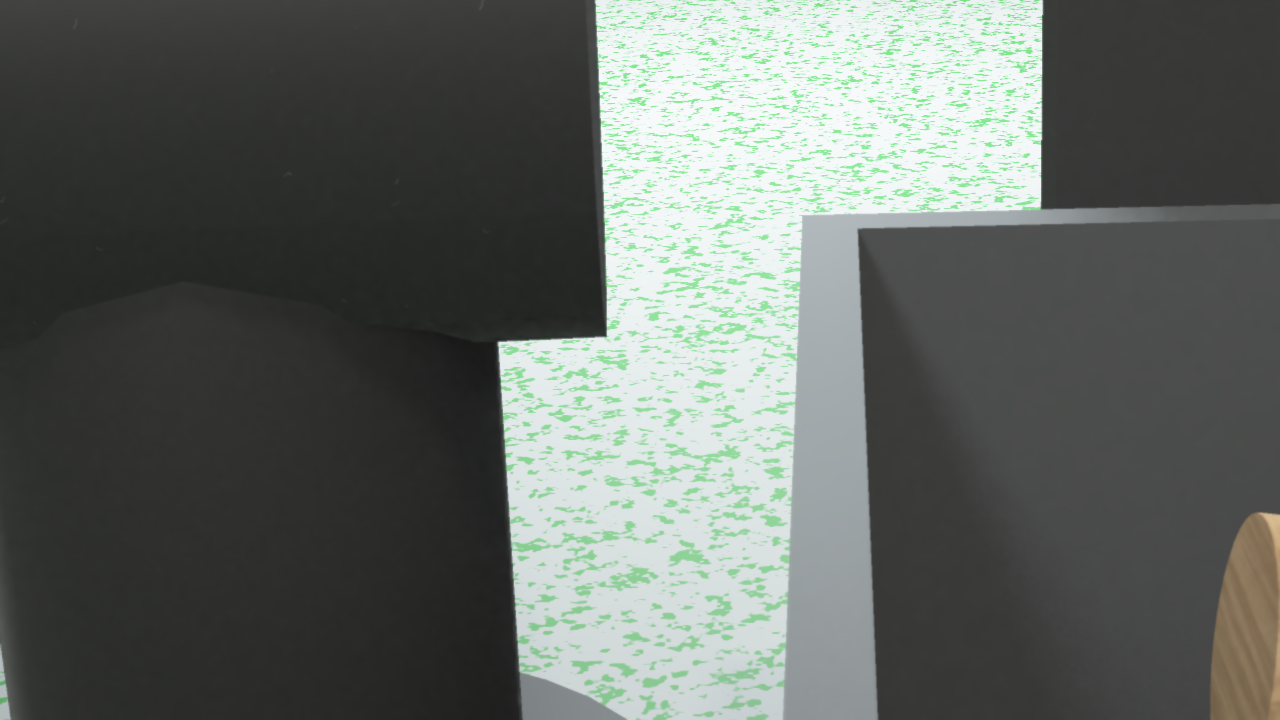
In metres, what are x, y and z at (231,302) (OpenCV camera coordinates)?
(-0.055, -0.008, 0.334)

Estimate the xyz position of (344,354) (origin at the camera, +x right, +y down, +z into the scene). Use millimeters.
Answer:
(-41, -1, 342)

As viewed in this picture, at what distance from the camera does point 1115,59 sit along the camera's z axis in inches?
17.87

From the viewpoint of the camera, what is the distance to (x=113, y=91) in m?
0.312

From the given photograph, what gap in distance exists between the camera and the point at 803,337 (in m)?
0.358

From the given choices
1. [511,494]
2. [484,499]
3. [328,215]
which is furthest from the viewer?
[511,494]

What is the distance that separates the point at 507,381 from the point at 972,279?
0.319 metres

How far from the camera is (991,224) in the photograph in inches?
16.19

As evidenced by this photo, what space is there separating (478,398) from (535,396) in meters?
0.339

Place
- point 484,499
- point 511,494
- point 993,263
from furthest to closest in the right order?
point 511,494
point 993,263
point 484,499

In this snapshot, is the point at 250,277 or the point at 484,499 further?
the point at 484,499

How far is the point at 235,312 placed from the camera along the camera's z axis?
0.335 meters

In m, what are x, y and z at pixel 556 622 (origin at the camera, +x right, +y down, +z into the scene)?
(-0.019, 0.059, 0.557)

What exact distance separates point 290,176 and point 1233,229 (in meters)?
0.168

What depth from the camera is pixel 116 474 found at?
1.126 feet

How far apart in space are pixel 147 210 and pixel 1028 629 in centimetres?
18.5

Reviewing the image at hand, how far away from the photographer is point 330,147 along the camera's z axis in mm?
317

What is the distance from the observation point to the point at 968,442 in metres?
0.423

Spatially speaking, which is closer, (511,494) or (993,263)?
(993,263)

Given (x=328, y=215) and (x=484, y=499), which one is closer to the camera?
(x=328, y=215)

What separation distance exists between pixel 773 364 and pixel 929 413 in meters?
0.301

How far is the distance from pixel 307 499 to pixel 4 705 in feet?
0.694

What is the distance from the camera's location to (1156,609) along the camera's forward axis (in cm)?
43.0
